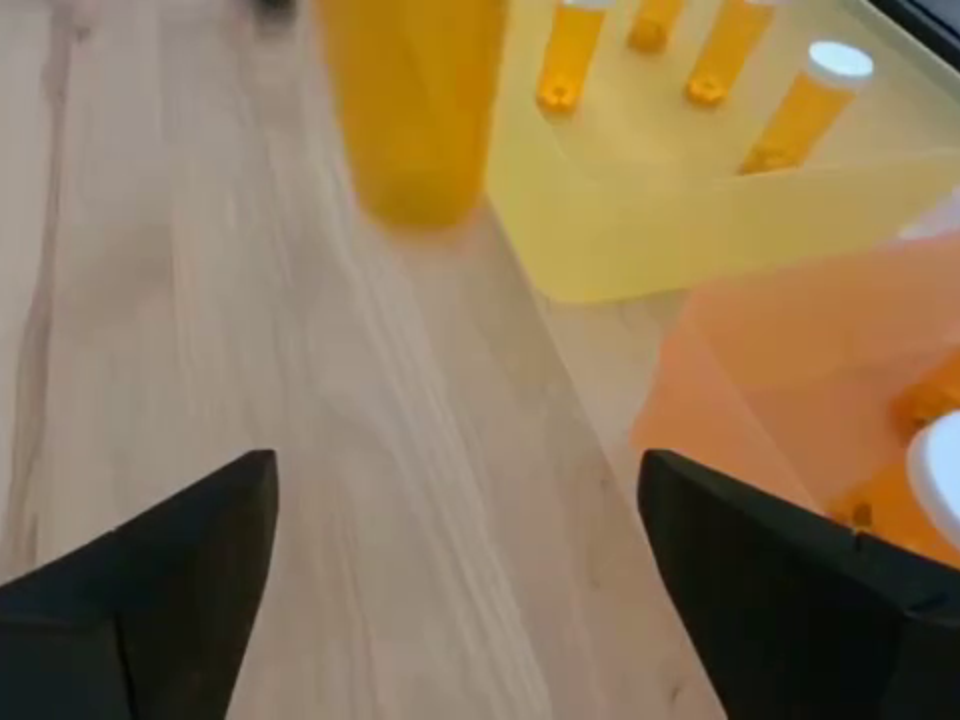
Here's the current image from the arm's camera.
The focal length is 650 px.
(1) Sweeping right in the camera image, does the gripper travel toward or away from the bottle at pixel [839, 71]?
Solution: toward
(2) Sorting detections by x ascending, would the bottle at pixel [839, 71] come before or after an object sitting exactly at the image centre?
Solution: after
(3) Moving the orange bin at pixel [803, 343] away from the photo's centre by pushing: which side is the pusher on, right or left?
Solution: left
